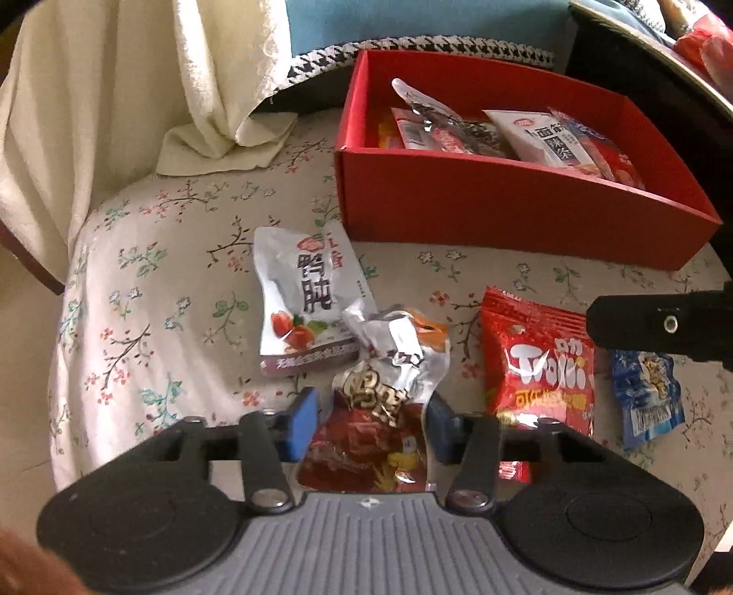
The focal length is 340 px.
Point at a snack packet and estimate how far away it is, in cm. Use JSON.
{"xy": [311, 278], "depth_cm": 18.0}
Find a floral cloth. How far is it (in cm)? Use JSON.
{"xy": [161, 321], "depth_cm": 18.5}
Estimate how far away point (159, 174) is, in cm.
25.8
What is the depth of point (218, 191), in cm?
23.8
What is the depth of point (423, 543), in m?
0.05
